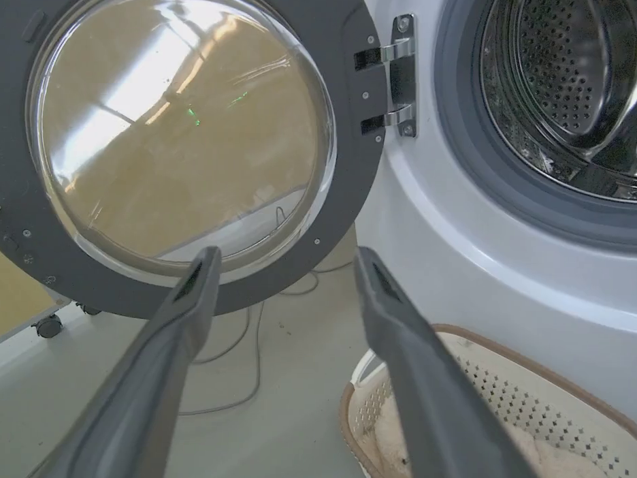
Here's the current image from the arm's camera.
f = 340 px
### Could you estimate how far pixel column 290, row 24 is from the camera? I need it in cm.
32.2

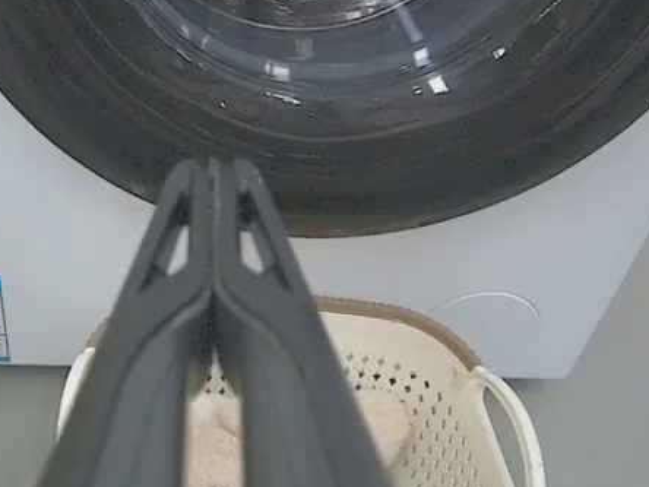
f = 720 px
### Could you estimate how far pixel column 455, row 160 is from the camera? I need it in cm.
50.5

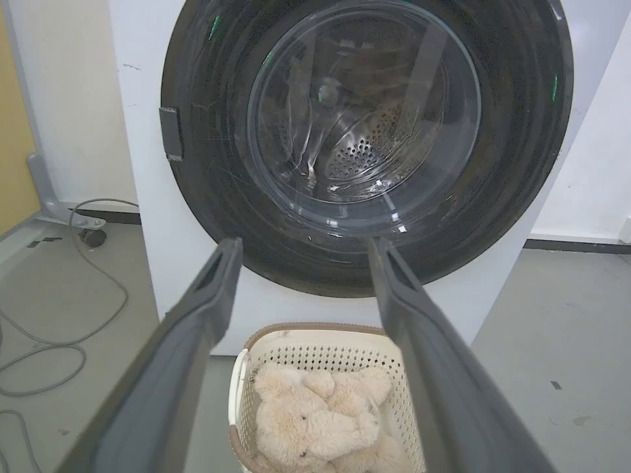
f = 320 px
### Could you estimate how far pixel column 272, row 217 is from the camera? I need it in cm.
46.7

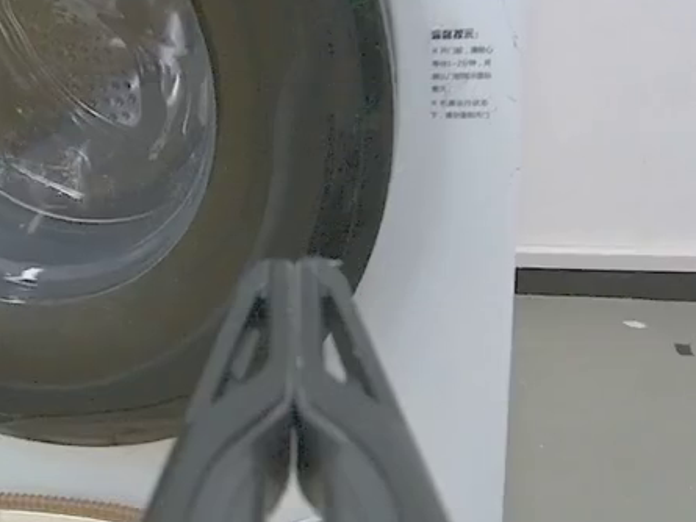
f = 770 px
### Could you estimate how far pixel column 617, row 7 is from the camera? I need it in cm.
82.9

